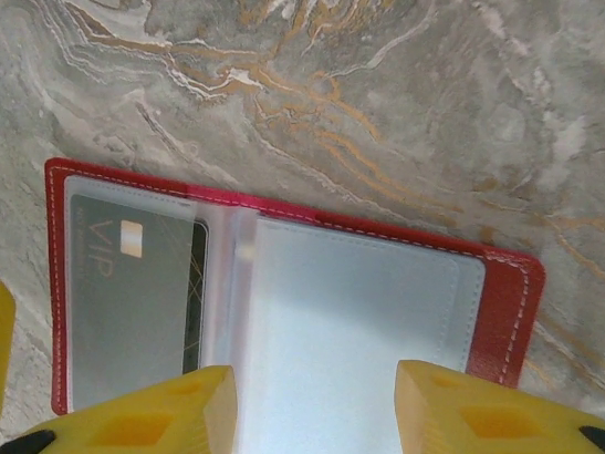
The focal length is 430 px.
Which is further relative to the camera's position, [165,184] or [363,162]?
[165,184]

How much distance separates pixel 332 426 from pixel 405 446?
0.156ft

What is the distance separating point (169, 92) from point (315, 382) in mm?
99

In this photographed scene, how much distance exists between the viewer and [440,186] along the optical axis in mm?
107

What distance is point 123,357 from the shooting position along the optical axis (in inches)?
6.31

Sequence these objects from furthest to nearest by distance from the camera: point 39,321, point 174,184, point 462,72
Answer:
point 39,321 > point 174,184 > point 462,72

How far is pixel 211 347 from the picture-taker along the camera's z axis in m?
0.143

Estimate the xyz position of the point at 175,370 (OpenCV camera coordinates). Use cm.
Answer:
(-4.4, 5.0, 15.1)

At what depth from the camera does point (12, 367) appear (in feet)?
0.632

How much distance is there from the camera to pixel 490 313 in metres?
0.108

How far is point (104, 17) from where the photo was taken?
138 millimetres

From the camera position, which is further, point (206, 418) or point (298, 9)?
point (298, 9)

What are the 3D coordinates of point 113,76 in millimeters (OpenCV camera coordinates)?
(-62, -49, 141)

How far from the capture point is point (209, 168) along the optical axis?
133 mm

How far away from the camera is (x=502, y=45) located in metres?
0.096

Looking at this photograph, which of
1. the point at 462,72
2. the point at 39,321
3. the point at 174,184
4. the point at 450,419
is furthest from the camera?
the point at 39,321

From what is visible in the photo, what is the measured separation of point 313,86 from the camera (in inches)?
4.54

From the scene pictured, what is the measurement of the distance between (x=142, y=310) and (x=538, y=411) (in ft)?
0.413

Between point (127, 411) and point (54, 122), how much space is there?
0.401 feet

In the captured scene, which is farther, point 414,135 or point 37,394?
point 37,394

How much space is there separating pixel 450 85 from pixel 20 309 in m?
0.187

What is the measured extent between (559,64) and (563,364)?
7.1 cm

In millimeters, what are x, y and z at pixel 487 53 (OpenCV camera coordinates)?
(43, -40, 98)
